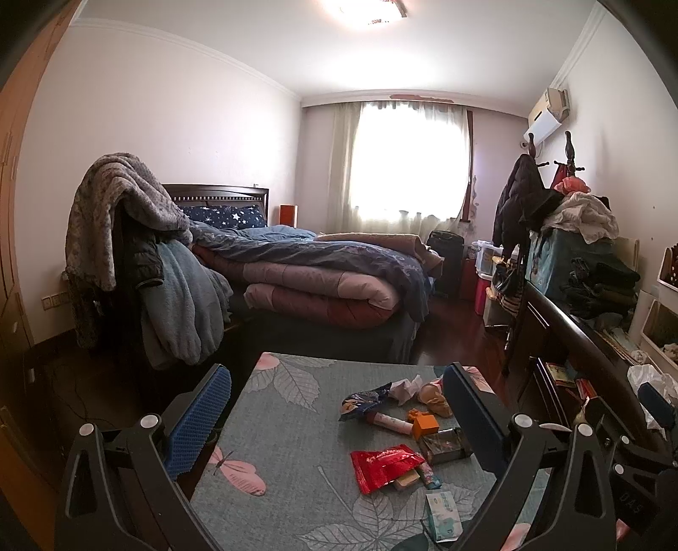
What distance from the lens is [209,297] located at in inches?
30.30

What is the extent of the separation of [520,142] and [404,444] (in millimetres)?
3639

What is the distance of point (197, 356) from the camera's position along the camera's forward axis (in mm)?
659

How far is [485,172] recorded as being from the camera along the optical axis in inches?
101.98

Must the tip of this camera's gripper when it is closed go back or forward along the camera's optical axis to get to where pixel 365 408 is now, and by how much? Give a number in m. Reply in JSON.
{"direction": "forward", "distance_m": 0.276}

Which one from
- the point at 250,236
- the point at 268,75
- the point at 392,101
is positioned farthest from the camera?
the point at 392,101

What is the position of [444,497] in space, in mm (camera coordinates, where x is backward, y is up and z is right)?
(-267, -306, 163)

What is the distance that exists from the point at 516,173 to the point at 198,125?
2.778m

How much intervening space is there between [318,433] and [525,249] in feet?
5.895

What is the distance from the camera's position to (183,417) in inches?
2.78

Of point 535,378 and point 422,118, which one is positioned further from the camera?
point 422,118

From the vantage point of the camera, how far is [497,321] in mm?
1994

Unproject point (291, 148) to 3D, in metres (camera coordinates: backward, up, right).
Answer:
(-3.331, 2.066, -0.631)

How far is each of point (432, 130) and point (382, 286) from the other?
3.016m

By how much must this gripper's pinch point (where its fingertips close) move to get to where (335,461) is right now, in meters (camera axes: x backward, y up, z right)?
(-0.216, -0.234, 0.002)

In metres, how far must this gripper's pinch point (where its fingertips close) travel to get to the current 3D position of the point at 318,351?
0.747

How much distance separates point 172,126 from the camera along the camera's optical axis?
1.626m

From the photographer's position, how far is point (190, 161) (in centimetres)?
196.0

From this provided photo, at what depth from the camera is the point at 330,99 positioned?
300.4cm

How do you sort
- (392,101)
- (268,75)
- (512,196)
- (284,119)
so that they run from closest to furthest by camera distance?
1. (512,196)
2. (268,75)
3. (392,101)
4. (284,119)

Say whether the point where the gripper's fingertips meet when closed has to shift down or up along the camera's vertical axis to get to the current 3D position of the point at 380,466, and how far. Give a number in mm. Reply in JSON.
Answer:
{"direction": "down", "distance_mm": 221}

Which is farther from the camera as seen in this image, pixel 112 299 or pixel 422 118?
pixel 422 118

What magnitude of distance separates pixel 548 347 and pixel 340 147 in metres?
3.355

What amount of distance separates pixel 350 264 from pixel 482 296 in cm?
214.1

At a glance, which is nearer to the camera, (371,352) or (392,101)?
(371,352)

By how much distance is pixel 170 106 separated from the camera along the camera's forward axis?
1503 millimetres

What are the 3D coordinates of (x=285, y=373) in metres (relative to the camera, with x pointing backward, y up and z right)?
(-0.570, -0.188, -0.114)
